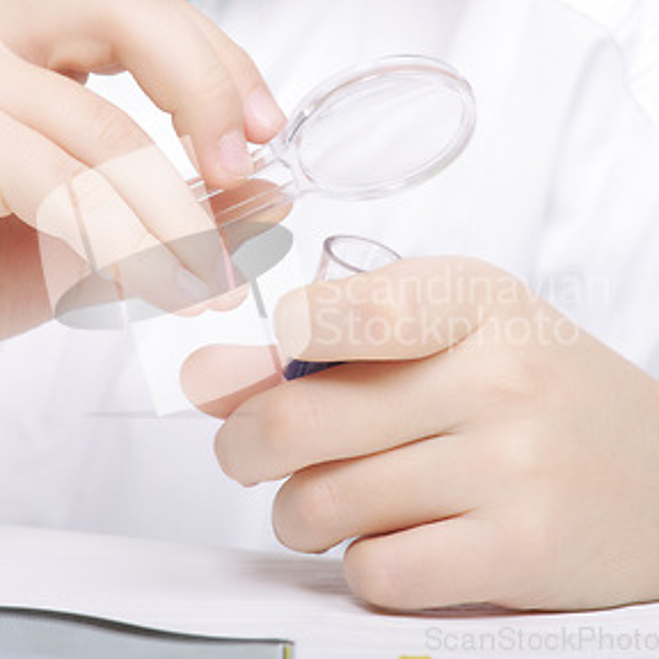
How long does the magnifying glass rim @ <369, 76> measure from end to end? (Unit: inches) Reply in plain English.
The length of the magnifying glass rim @ <369, 76> is about 1.4 in.

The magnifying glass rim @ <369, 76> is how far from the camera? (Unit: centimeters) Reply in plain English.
From the viewpoint of this photo, the magnifying glass rim @ <369, 76> is 40.2 cm away.

